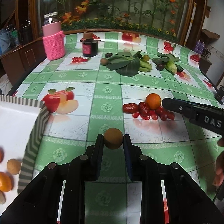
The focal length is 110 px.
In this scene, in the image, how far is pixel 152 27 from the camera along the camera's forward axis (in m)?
0.90

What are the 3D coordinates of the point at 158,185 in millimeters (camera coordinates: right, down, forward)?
(28, 44, 48)

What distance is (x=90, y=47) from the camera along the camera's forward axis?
311 mm

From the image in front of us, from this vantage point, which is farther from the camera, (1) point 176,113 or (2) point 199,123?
(1) point 176,113

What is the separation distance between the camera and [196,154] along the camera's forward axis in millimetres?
146

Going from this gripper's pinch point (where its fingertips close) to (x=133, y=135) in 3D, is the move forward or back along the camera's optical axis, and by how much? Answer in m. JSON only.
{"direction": "forward", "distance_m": 0.038}

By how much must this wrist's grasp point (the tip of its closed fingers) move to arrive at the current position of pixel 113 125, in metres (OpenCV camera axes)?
(0.002, -0.013, 0.047)

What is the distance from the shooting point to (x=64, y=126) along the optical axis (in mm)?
167

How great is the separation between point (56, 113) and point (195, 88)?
1.406ft

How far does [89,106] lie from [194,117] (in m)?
0.17

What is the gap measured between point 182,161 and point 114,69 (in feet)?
0.90

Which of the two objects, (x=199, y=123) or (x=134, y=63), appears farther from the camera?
(x=134, y=63)

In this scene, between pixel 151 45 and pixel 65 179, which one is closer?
pixel 65 179

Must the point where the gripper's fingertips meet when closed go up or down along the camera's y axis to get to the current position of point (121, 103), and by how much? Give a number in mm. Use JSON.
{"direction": "up", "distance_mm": 52}

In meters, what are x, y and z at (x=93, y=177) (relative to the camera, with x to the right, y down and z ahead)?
(-0.013, 0.047, 0.066)

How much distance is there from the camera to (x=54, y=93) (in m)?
0.21

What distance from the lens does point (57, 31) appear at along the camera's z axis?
0.25m

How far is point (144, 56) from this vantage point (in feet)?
1.14

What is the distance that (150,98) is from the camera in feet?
0.64

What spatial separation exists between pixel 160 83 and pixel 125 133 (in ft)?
0.62

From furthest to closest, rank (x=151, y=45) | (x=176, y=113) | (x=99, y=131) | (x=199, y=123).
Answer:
(x=151, y=45), (x=176, y=113), (x=99, y=131), (x=199, y=123)

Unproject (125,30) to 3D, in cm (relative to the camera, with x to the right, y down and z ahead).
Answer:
(14.7, -87.8, 89.5)

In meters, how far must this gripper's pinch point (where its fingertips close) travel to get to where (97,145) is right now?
0.04

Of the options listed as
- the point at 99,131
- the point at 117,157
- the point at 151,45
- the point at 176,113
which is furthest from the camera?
the point at 151,45

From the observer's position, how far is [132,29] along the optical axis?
911mm

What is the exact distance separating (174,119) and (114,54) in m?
0.32

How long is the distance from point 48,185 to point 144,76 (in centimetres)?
30.6
